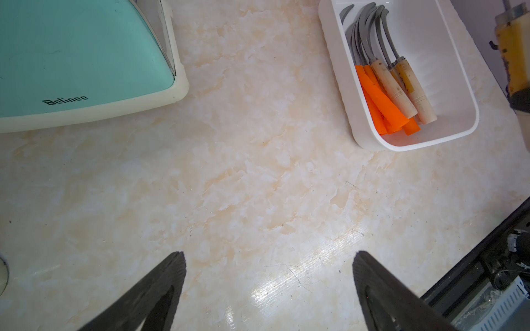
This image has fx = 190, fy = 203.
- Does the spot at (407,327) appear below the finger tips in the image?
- Yes.
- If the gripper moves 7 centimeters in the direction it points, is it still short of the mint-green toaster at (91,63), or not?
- yes
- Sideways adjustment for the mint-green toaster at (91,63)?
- Taken left-right from the claw, the mint-green toaster at (91,63) is located 18.5 centimeters to the left.
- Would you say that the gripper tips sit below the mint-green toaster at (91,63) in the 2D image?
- Yes.
